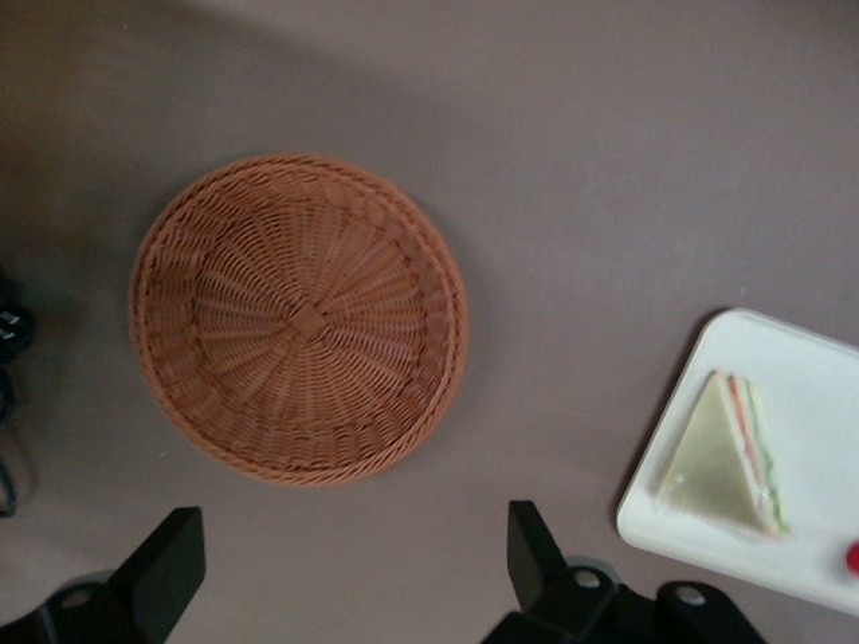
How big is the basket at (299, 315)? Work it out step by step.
Physical span ≈ 29.2 cm
Opposite edges: (130, 319), (466, 319)
Apparent span = 466 - 130 = 336 px
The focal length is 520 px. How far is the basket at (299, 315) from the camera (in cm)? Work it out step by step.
Distance = focal length * physical span / apparent span = 520 * 29.2 / 336 = 45.2 cm
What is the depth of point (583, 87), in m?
0.459
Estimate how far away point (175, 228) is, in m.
0.438
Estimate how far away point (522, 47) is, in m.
0.452
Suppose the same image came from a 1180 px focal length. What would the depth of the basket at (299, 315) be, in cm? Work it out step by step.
Distance = focal length * physical span / apparent span = 1180 * 29.2 / 336 = 102.5 cm
